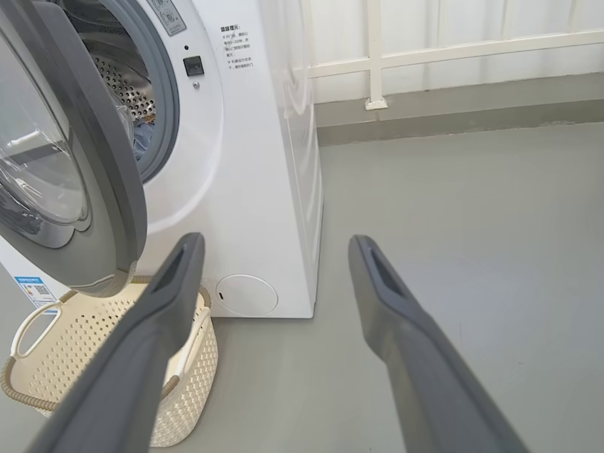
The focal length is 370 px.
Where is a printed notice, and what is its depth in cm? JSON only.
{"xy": [237, 50], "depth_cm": 39.8}
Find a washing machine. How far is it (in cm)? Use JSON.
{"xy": [62, 52], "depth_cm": 24.2}
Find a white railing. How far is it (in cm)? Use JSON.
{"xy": [382, 59], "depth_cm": 112.1}
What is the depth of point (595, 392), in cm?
43.4
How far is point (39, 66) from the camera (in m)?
0.25
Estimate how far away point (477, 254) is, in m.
0.68
